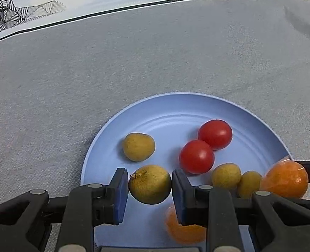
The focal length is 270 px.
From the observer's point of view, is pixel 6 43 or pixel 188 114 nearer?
pixel 188 114

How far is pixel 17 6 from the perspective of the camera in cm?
37.5

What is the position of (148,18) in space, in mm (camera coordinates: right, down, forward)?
(-10, -164, 383)

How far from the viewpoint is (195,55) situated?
0.346 meters

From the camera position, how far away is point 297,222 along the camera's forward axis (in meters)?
0.077

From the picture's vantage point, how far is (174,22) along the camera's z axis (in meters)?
0.386

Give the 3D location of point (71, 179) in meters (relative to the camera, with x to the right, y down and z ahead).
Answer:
(-0.077, 0.050, 0.231)

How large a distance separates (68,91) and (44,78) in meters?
0.039

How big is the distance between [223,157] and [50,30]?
0.292 meters

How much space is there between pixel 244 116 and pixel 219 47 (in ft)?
0.458

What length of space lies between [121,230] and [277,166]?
0.443 ft

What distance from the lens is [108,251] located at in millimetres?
63

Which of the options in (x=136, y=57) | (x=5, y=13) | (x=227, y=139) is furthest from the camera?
(x=5, y=13)

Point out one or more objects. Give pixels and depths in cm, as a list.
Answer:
- bench (35, 94): 28.0 cm
- yellow-brown fruit (150, 183): 14.3 cm
- blue plate (229, 104): 27.3 cm

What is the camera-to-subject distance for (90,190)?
0.334ft

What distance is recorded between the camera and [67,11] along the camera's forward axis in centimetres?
37.8

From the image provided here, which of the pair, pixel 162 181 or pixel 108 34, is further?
pixel 108 34

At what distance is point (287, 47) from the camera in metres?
0.393
